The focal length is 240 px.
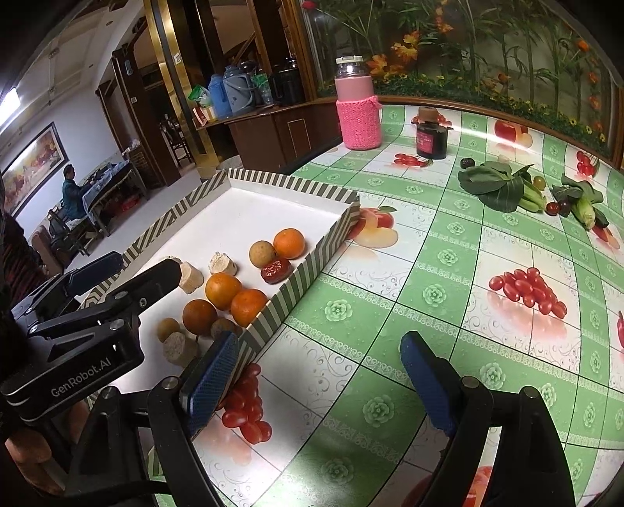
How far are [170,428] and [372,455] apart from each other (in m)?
0.121

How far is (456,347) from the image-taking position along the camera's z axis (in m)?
0.150

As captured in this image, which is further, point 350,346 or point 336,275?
point 336,275

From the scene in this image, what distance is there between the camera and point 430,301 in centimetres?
18.1

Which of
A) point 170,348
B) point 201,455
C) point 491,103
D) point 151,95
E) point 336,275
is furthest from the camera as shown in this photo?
point 151,95

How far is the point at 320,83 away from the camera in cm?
109.9

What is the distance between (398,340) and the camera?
0.166 metres

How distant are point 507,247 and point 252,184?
0.335 metres

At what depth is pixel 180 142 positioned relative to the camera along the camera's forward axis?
3399 millimetres

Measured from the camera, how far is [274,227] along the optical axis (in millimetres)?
272

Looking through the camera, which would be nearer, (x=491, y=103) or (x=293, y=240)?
(x=293, y=240)

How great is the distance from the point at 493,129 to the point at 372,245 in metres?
0.424

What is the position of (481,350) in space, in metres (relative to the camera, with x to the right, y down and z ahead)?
(0.123, 0.061, 0.143)

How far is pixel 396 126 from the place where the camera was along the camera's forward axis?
18.42 inches

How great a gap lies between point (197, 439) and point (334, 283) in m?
0.178

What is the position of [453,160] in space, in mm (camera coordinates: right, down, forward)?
(239, -192, 346)

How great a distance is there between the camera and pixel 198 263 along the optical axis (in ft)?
0.829

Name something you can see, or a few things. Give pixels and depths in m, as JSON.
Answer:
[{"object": "pink-sleeved flask", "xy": [357, 113], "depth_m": 0.356}, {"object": "dark jar", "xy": [431, 135], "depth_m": 0.324}, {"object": "red date", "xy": [276, 270], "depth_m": 0.214}]
